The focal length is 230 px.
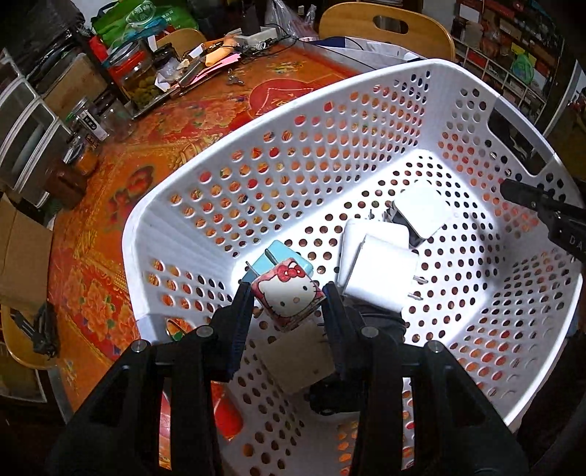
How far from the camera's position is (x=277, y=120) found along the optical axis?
4.85 inches

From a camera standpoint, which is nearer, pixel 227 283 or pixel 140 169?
pixel 227 283

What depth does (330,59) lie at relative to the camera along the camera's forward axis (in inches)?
14.46

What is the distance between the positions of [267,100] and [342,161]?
230 millimetres

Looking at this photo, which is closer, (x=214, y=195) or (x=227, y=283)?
(x=214, y=195)

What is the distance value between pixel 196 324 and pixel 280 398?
0.09 metres

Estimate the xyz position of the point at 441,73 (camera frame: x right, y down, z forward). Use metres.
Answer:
(0.145, -0.147, 0.134)

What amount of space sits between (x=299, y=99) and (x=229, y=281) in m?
0.16

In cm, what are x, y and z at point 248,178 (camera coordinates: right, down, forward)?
(-2.7, -3.6, 15.0)

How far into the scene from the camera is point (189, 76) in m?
0.39

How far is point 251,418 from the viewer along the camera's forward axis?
9.1 cm

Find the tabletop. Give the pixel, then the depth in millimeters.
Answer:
(147, 146), 354 millimeters

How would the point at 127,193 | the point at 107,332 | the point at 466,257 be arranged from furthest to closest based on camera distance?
the point at 127,193 → the point at 107,332 → the point at 466,257

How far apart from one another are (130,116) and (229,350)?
0.56m

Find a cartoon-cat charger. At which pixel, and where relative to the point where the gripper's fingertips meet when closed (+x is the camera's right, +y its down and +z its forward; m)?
(287, 298), offset (0.000, -0.002, -0.026)

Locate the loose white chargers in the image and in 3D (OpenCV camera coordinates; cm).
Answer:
(377, 270), at (5.8, 2.6, 13.4)

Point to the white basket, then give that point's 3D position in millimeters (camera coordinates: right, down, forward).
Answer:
(220,154), at (-39, -44, 122)

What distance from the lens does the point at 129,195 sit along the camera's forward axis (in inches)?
12.15

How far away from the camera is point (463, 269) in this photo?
0.17 metres

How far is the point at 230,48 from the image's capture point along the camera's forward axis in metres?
0.41

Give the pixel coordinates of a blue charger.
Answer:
[273, 257]

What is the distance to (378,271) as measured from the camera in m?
0.13
